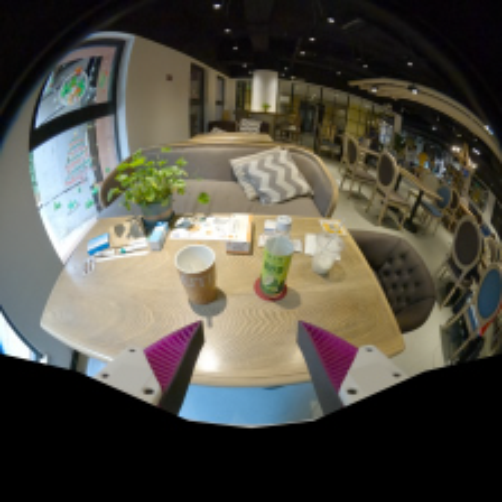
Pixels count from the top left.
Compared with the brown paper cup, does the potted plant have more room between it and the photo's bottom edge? Yes
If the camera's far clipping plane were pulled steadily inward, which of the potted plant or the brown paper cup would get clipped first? The potted plant
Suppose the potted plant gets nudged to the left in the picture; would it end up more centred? No
